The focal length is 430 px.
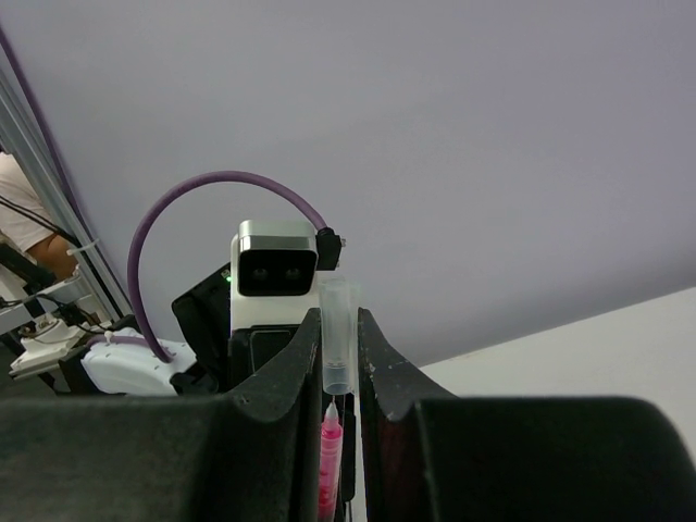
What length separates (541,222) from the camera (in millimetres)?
677

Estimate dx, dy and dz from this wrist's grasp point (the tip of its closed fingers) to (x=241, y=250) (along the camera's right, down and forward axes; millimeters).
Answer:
(-51, -27, 69)

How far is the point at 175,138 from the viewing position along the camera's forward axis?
600 mm

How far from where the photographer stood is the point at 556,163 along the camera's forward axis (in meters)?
0.641

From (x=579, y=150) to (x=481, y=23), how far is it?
23.9cm

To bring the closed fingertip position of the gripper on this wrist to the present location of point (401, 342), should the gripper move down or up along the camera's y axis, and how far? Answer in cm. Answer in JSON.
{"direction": "down", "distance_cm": 12.0}

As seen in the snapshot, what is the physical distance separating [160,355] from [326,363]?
1.020 ft

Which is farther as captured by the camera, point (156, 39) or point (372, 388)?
point (156, 39)

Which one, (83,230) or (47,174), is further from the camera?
(83,230)

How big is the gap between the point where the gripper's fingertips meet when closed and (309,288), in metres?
0.103

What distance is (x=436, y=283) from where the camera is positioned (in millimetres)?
709

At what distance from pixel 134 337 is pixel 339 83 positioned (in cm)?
41.4

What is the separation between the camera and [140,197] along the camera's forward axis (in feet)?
2.067

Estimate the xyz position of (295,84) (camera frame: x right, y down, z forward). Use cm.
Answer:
(-6.9, -24.3, 58.0)

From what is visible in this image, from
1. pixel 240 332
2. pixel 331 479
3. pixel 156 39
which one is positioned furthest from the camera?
pixel 156 39

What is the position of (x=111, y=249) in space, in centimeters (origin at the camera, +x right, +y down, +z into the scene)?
(-36.5, -1.9, 65.8)

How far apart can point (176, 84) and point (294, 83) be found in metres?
0.159

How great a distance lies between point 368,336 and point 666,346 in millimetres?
644

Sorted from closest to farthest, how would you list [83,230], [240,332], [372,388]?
[372,388], [240,332], [83,230]

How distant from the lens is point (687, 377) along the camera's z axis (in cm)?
52.8

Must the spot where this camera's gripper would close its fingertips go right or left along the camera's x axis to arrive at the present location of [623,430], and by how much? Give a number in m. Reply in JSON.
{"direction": "right", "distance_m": 0.023}

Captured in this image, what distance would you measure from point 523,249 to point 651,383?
256 mm

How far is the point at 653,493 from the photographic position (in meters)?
0.030

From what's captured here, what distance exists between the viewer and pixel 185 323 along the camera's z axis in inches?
12.15

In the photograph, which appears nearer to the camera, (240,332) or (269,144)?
(240,332)

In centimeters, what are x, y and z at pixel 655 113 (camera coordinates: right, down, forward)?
(45.5, -21.9, 61.9)

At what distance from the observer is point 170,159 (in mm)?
611
